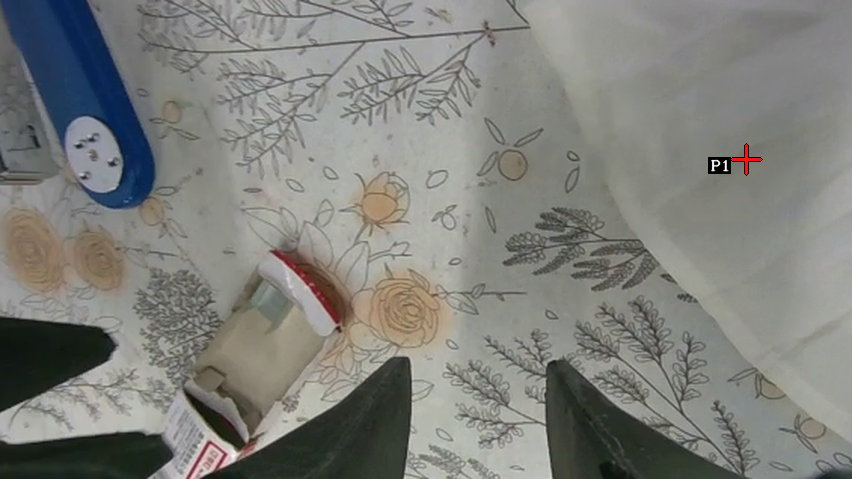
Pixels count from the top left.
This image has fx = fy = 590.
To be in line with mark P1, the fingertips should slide seven centimetres to the right.
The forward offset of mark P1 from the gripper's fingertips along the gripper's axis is four centimetres.
